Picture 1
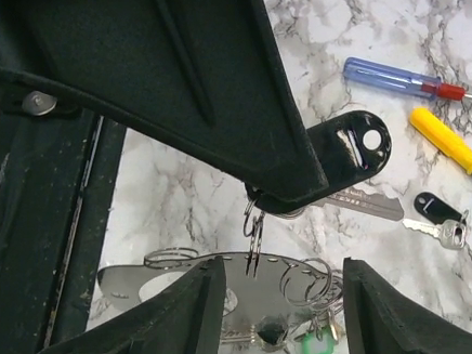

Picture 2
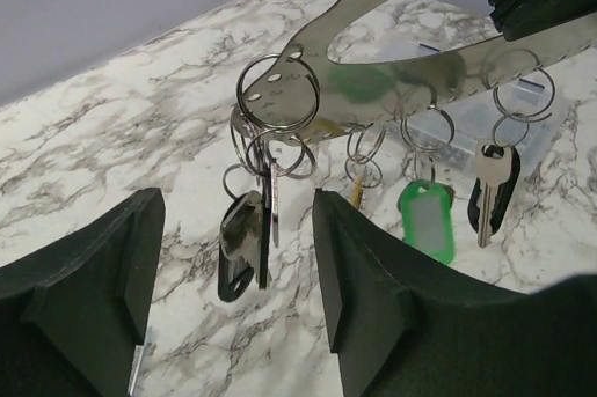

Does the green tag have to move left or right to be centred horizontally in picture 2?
left
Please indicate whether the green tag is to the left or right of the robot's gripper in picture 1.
right
